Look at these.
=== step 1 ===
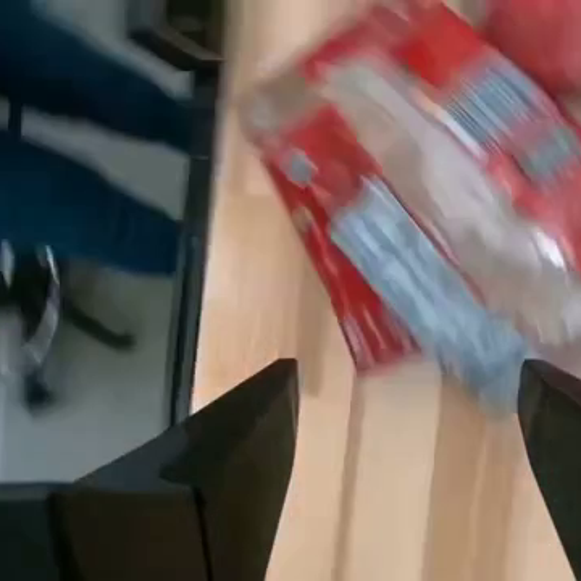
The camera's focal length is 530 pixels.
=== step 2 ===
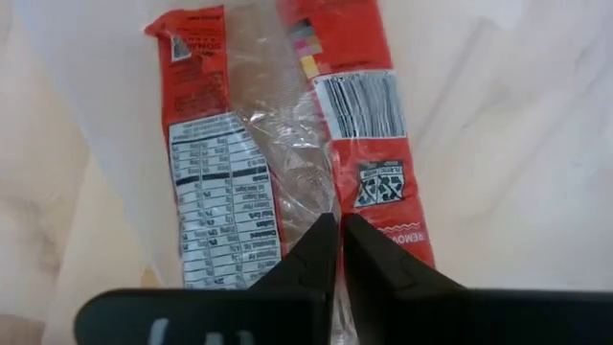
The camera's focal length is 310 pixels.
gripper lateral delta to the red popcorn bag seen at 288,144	Left 0.02 m.
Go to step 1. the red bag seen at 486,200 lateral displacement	Right 0.05 m.
